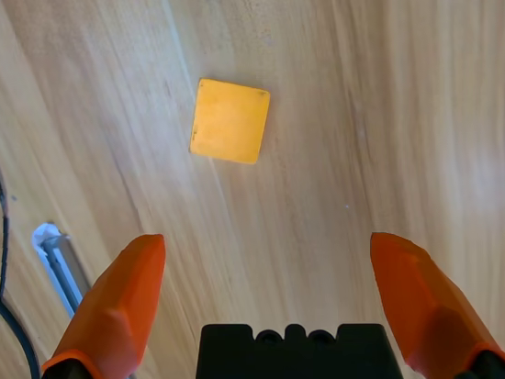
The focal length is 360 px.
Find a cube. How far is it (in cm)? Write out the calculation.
Location: (230, 121)
Edges: (222, 159), (235, 84)
Span in the image = √((235 - 222)² + (159 - 84)²) = 76 px
True span ≈ 4.0 cm
Distance from the camera = focal length · true span / span in the image = 360 · 4.0 / 76 = 18.9 cm
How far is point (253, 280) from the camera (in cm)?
27.2
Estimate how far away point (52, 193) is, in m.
0.242
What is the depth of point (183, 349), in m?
0.291
